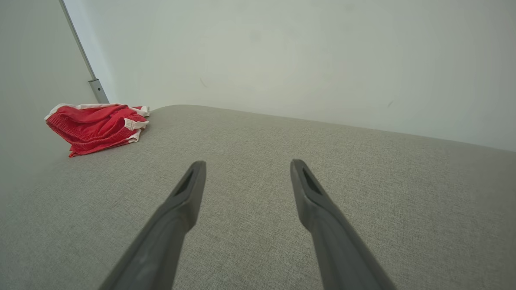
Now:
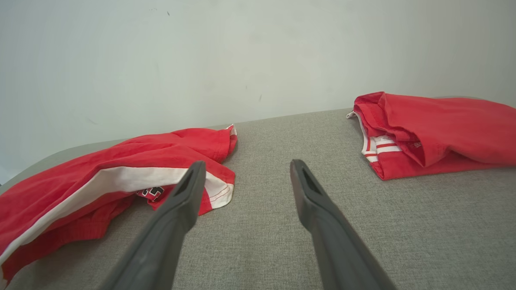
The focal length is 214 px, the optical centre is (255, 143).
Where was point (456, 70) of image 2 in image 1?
out of view
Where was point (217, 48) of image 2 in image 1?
[361, 37]
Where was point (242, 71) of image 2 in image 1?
[380, 69]
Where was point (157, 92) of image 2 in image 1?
[274, 71]
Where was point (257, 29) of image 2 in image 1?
[421, 24]
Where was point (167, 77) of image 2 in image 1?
[291, 58]
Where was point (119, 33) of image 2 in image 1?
[257, 2]
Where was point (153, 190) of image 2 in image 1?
hidden
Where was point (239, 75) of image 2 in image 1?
[374, 72]
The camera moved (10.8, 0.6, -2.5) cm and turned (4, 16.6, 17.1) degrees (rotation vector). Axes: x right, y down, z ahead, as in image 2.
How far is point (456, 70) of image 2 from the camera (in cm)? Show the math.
In image 1: out of view, so can't triangulate
Depth ~ 47.8 cm
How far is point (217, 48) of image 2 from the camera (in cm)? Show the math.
In image 1: (361, 37)
Lens distortion: small
With the camera's turn undone = (361, 37) rotated by (-4, -16.6, -17.1) degrees = (261, 47)
Disparity in x = 261 - 217 = 44 px
Pixels from centre = 261 - 255 = 6 px
Depth = (focal length * move right - pixels from centre * move ahead) / disparity = (214 * 10.8 - 6 * (-2.5)) / 44 = (2311.2 - (-15)) / 44 = 2326.2 / 44 = 52.9 cm
